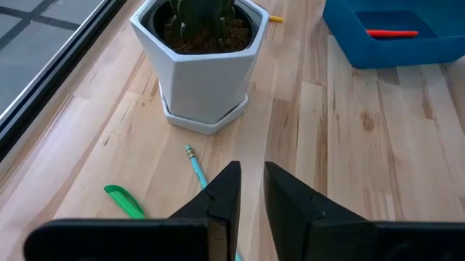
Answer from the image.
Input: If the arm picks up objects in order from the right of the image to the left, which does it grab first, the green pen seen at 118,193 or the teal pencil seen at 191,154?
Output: the teal pencil
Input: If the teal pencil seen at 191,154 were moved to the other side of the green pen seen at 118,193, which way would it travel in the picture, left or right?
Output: left
